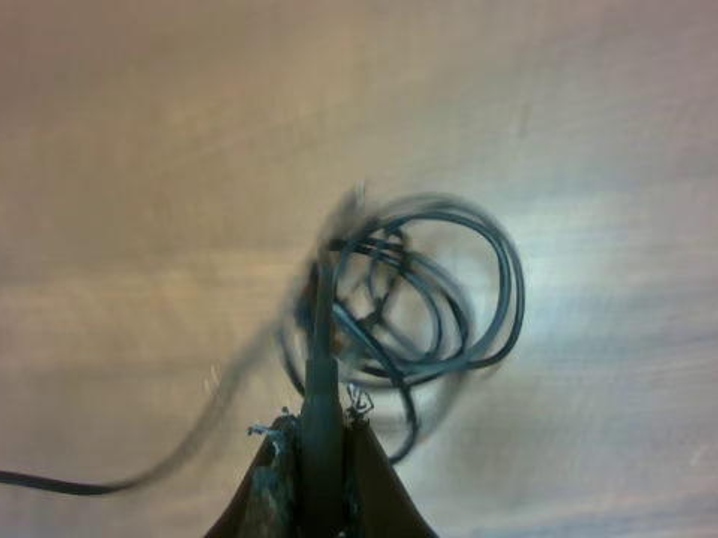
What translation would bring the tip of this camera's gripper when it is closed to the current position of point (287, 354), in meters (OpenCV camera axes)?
(-0.043, 0.022, 0.225)

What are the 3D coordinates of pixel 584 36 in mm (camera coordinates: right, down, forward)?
(141, -146, 308)

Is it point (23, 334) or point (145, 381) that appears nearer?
point (145, 381)

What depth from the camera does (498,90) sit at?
315mm

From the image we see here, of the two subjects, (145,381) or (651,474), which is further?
(145,381)

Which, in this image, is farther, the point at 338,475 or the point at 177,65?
the point at 177,65

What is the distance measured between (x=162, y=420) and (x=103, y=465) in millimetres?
58

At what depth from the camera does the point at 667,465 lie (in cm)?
25.9

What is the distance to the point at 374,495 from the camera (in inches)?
2.51

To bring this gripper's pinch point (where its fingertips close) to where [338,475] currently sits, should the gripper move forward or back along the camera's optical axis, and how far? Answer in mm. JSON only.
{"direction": "back", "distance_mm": 19}

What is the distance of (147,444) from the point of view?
1.103 feet

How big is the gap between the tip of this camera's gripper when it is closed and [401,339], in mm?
212

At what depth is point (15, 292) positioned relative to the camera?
1.280 feet

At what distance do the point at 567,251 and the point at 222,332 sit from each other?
229 mm

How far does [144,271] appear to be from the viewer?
0.361 meters

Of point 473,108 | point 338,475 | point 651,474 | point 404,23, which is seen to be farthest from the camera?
point 404,23

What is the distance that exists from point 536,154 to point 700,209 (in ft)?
0.304

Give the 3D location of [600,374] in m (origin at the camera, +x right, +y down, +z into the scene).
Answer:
(0.133, 0.058, 0.274)

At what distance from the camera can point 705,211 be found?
0.275 m

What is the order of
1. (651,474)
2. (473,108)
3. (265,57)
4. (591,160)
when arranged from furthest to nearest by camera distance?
(265,57) → (473,108) → (591,160) → (651,474)

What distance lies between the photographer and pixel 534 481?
0.273 meters

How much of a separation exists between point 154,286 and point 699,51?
0.384 m

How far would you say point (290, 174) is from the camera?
1.126 ft

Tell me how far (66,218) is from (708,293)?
0.450 m

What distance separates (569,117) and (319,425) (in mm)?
282

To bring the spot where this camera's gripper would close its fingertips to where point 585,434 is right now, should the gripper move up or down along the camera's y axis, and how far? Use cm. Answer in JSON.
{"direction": "down", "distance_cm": 5.6}

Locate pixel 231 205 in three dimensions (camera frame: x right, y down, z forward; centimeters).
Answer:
(-9.4, -4.7, 35.1)
